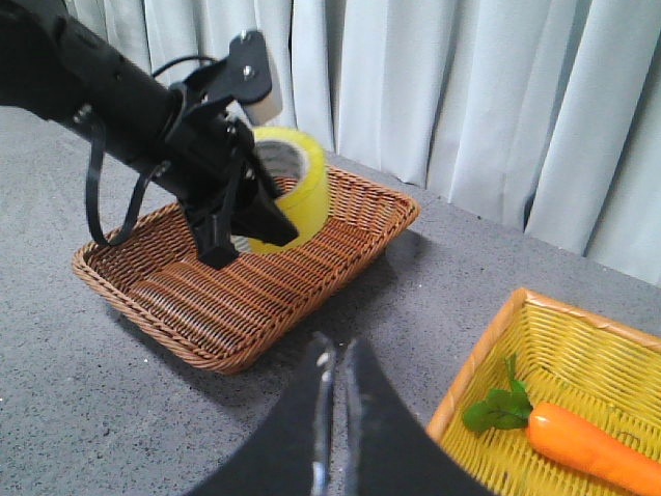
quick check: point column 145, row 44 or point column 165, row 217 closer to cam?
Point column 165, row 217
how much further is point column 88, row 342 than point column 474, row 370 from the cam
About 10.2 cm
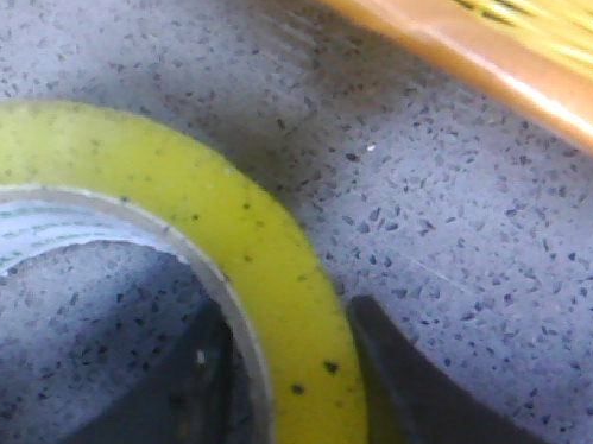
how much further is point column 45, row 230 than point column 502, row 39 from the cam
About 3.4 cm
